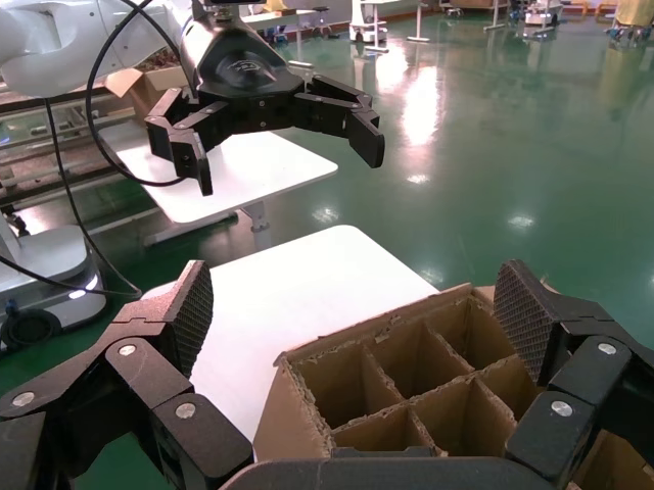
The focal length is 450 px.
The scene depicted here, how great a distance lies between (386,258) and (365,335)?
62.7 centimetres

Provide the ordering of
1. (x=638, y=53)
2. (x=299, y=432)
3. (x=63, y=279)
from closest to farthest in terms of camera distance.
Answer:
1. (x=299, y=432)
2. (x=63, y=279)
3. (x=638, y=53)

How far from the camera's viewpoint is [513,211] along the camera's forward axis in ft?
8.04

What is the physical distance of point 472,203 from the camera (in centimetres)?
254.8

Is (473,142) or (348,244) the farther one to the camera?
(473,142)

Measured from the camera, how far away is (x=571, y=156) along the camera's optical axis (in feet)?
9.85

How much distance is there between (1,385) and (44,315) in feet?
0.92

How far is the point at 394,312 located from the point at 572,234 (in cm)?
207.2

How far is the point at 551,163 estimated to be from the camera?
293.6 cm

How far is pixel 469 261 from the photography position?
209.4 centimetres

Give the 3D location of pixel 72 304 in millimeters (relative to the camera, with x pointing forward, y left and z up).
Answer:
(1804, 1045, -245)

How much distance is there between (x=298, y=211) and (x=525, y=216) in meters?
1.24

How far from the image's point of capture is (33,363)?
1708mm

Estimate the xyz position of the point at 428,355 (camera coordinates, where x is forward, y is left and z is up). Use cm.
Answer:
(52.3, -11.9, -13.0)

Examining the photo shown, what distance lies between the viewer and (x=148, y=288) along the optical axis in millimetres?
2091

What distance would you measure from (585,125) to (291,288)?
339.3 centimetres

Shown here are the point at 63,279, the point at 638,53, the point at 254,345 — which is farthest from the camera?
the point at 638,53

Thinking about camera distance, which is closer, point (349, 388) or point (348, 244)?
point (349, 388)

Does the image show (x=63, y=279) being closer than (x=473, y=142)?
Yes

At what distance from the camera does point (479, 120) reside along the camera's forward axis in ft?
12.04

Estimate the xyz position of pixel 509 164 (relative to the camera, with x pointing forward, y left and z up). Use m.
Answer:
(2.952, -1.204, 0.529)

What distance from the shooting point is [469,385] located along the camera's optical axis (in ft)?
1.48

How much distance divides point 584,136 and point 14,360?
370.7cm
